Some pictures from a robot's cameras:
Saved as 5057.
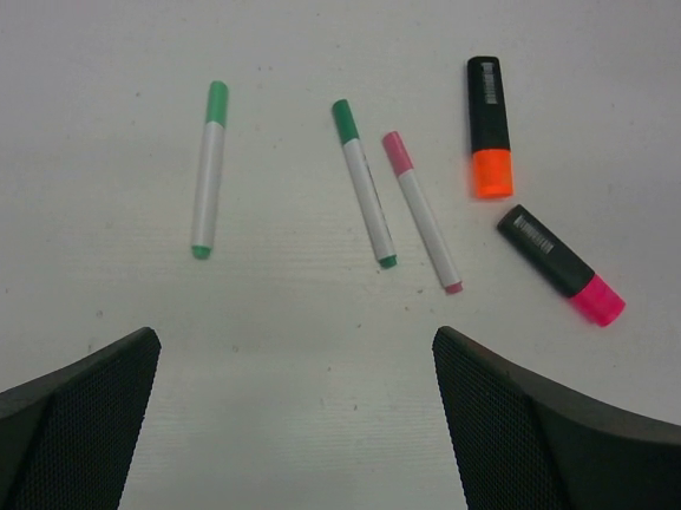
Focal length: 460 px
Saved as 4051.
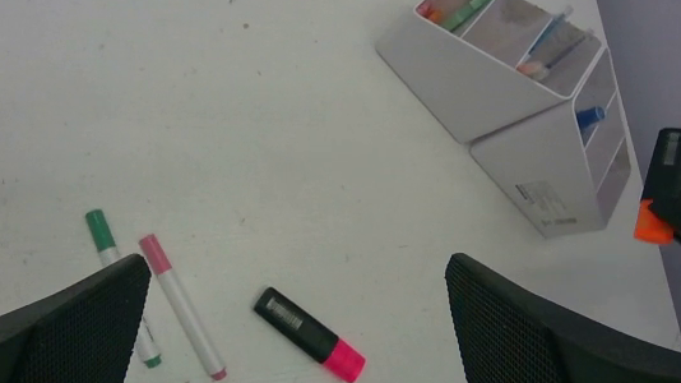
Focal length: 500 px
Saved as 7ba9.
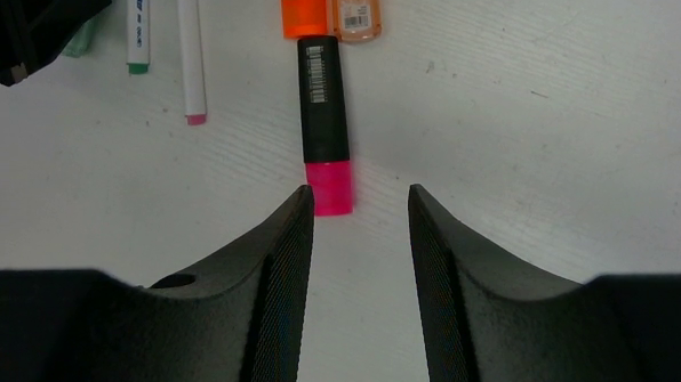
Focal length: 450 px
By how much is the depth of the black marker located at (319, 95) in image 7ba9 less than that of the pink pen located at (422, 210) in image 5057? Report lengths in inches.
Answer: 2.5 inches
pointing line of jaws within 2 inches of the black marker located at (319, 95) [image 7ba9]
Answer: no
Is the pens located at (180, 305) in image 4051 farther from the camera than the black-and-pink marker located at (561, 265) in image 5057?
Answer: yes
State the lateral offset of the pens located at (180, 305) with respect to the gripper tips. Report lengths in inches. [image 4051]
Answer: left by 3.8 inches
